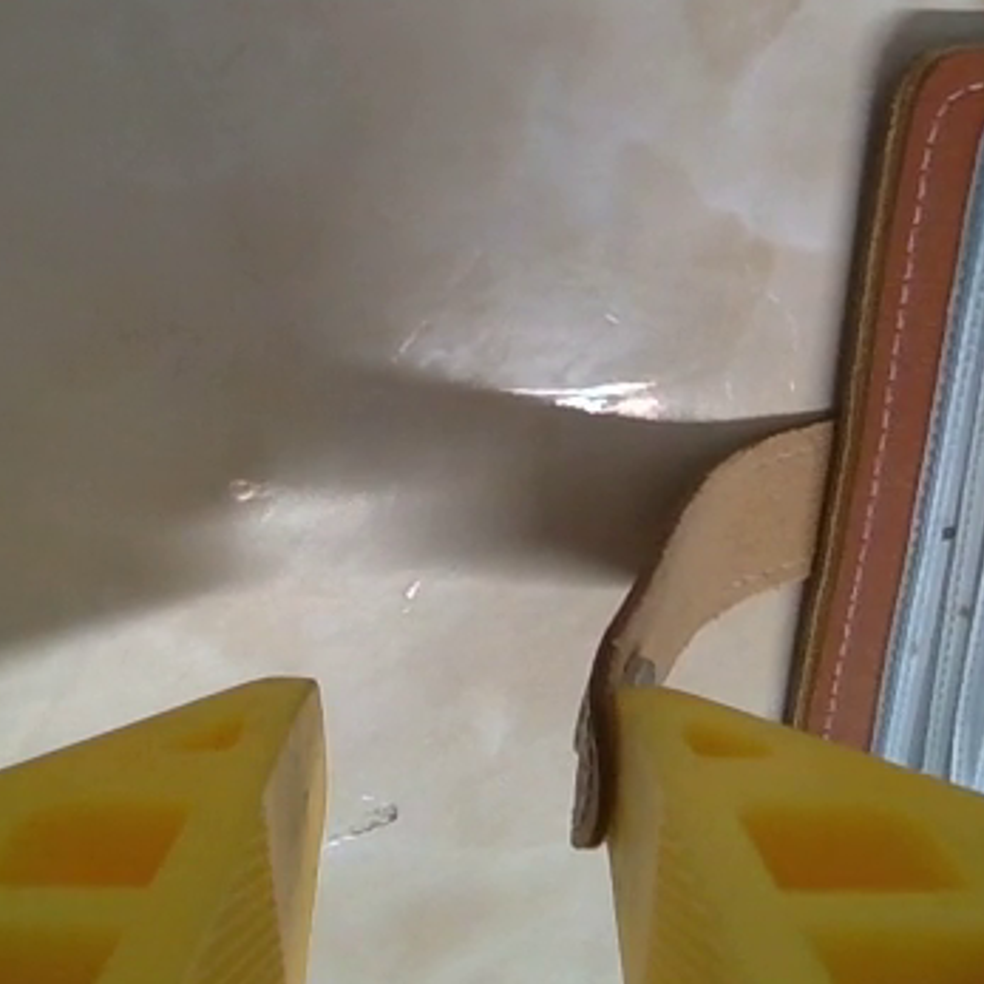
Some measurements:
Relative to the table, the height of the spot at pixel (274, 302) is 0 millimetres.
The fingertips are 23 millimetres off the table.
